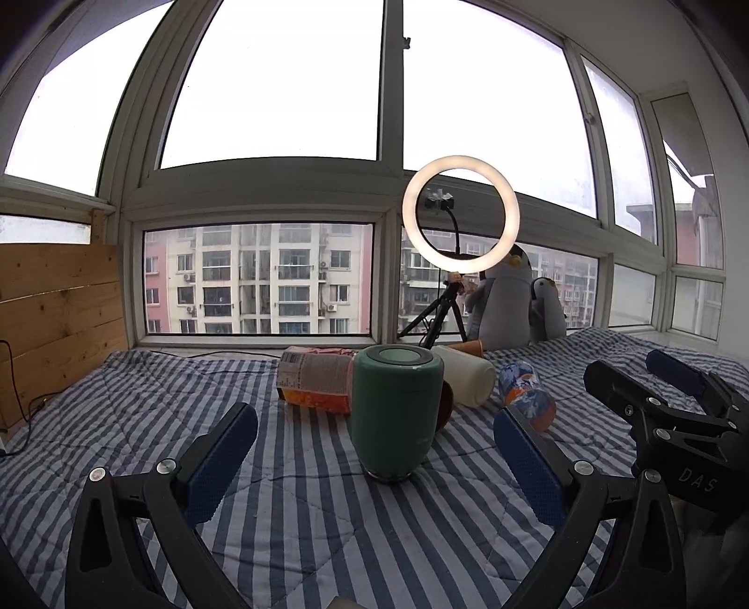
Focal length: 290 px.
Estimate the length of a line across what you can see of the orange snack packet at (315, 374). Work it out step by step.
Physical span ~ 7.8 cm
Edges: (312, 408), (319, 348)
Span in the image = sqrt((319 - 312)**2 + (408 - 348)**2) = 60 px
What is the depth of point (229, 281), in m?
0.66
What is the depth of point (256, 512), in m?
0.18
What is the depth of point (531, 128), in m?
0.73
